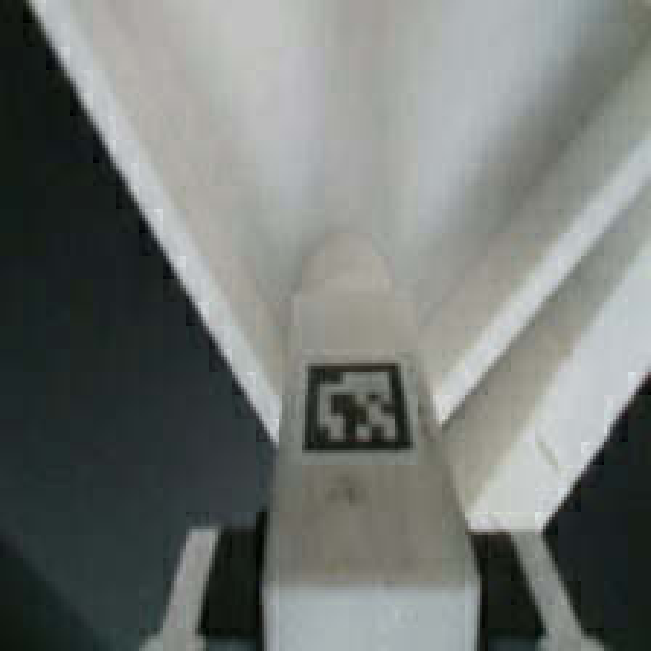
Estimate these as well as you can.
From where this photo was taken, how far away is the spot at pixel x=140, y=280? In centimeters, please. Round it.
Roughly 15 cm
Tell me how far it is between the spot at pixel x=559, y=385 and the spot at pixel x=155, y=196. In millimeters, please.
Roughly 119 mm
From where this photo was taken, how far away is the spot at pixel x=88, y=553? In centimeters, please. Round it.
Roughly 18 cm
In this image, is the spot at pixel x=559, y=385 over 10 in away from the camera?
Nope
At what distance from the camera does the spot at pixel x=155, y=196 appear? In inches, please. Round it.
Roughly 5 in
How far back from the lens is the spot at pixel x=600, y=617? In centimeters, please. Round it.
Roughly 19 cm
